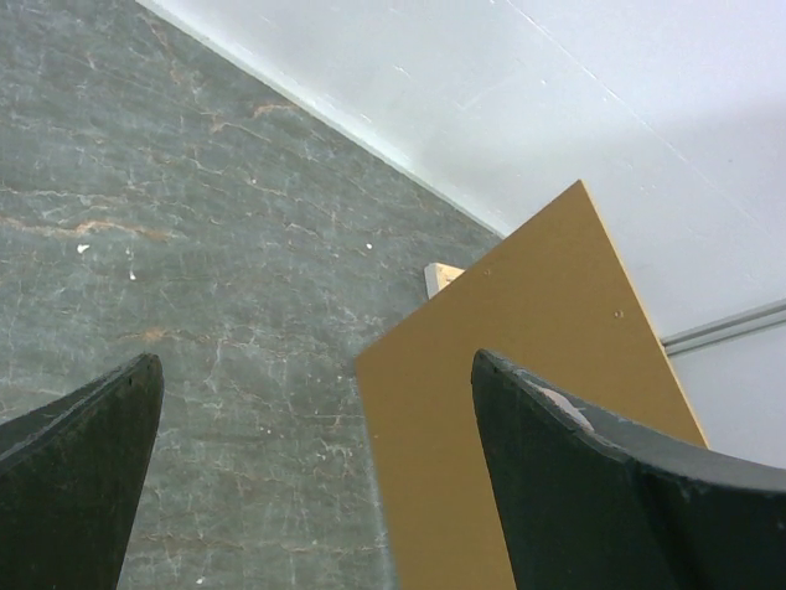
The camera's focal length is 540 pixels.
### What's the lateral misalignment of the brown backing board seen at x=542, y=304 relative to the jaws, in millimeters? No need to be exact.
right 149 mm

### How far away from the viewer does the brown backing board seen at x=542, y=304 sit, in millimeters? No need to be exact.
roughly 355 mm

